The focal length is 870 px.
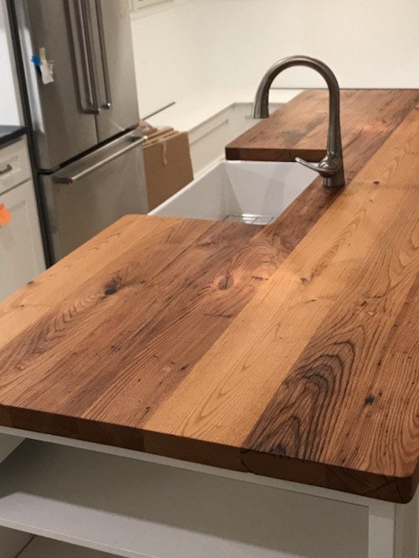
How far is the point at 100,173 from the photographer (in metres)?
4.10

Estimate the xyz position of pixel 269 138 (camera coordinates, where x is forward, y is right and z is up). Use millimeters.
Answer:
(3043, 207, 486)

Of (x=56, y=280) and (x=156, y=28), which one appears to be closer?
(x=56, y=280)

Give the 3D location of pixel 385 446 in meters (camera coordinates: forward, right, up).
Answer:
(1.28, 0.25, -0.24)

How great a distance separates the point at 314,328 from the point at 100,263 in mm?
608

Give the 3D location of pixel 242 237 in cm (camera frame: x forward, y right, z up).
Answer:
(213, 8, 10)

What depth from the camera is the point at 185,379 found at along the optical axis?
1495 mm

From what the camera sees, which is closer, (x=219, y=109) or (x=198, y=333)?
(x=198, y=333)

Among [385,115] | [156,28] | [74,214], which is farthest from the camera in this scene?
[156,28]

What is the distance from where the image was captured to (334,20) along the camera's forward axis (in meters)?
6.26

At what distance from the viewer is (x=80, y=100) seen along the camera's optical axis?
390cm

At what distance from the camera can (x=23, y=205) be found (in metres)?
3.76

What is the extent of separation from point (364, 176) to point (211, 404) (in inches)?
52.6

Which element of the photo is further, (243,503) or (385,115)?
(385,115)

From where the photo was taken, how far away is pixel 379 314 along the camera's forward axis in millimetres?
1685

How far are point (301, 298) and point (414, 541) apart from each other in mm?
519

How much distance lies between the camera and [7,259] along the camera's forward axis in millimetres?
3684

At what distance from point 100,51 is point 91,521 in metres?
2.83

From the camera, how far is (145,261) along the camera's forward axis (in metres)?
2.02

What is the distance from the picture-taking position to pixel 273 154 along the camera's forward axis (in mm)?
2917

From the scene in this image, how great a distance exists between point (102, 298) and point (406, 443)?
0.79m

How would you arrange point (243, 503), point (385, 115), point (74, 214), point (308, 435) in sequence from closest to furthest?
point (308, 435) → point (243, 503) → point (385, 115) → point (74, 214)

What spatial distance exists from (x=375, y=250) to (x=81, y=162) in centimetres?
224
